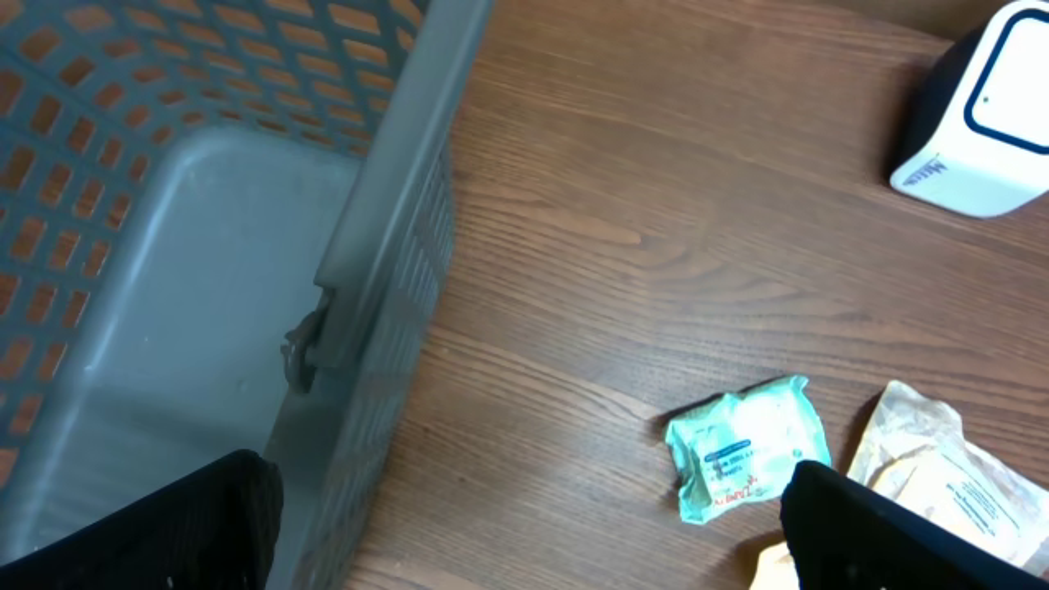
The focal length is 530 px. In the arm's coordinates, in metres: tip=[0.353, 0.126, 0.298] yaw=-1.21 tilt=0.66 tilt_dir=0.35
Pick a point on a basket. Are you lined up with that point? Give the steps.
Basket: at (164, 246)
Spot straight below the gripper: (519, 424)
Gap right in the picture ≈ -0.263 m
Gap up in the picture ≈ 0.126 m
Picture right, in the arm's axes = (cos(yaw), sin(yaw)) = (cos(-1.21), sin(-1.21)) = (0.353, -0.936)
Picture up, in the arm's axes = (-sin(yaw), cos(yaw)) = (0.936, 0.353)
Move = gap right × picture right + gap up × picture up = -0.263 × (0.353, -0.936) + 0.126 × (0.936, 0.353) = (0.025, 0.291) m
Goal = tip + move = (0.353, 0.126) + (0.025, 0.291) = (0.378, 0.417) m
Distance to move = √(0.025² + 0.291²) = 0.292 m
Lined up (within 0.02 m)? 0.292 ≥ 0.02, so no
